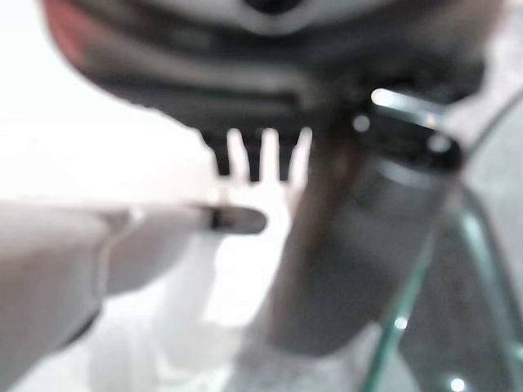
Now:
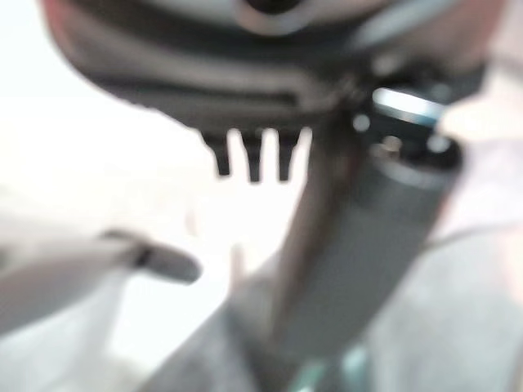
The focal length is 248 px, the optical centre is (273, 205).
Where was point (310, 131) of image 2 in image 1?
on the gripper
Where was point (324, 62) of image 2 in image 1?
on the gripper
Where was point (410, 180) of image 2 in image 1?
on the gripper
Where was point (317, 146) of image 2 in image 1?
on the gripper
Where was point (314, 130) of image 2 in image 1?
on the gripper
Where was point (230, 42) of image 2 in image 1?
on the gripper
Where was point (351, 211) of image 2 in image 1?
on the gripper
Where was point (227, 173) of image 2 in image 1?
on the gripper
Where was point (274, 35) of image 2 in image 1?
on the gripper
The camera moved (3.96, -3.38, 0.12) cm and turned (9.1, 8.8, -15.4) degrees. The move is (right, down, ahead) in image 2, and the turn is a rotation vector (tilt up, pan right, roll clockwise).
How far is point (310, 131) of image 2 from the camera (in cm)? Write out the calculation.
Same point in image 1: it moves with the camera, so can't triangulate
Estimated depth ~ 6.2 cm
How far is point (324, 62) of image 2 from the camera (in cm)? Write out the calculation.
Same point in image 1: it moves with the camera, so can't triangulate
Estimated depth ~ 3.8 cm
